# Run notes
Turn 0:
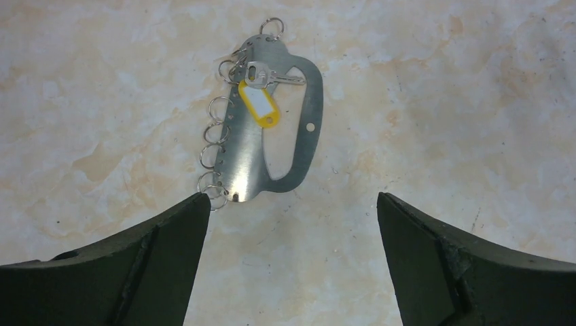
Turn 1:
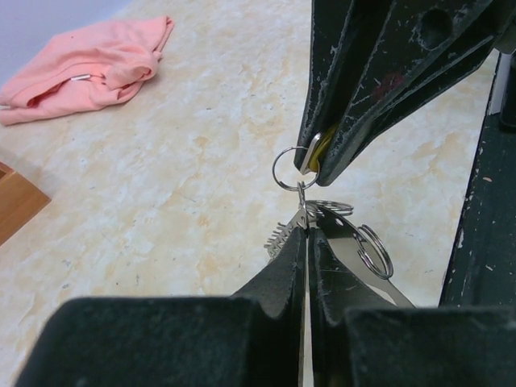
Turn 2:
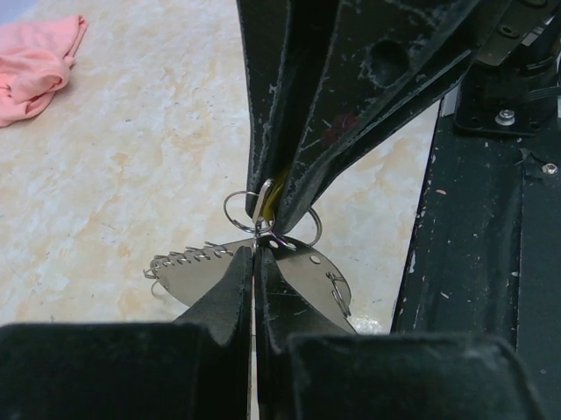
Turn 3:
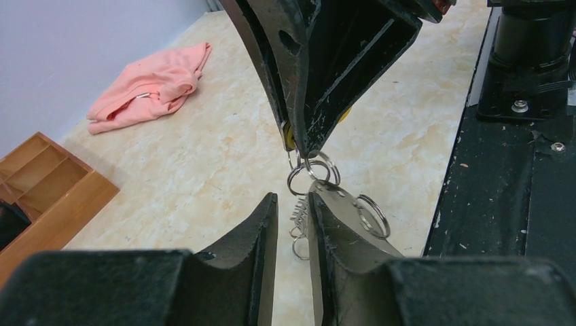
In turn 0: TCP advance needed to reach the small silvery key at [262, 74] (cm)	15.0
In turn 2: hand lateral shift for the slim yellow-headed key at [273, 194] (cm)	0.6 to the right
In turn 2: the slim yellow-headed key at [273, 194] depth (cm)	11.7
